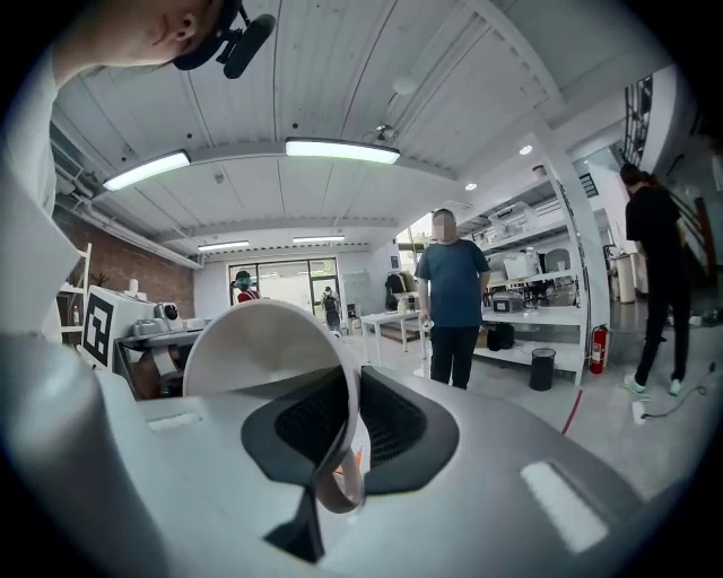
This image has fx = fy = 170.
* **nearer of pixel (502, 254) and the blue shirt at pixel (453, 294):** the blue shirt at pixel (453, 294)
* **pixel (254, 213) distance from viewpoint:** 2.82m
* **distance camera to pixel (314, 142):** 1.28m
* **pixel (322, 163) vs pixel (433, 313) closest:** pixel (433, 313)
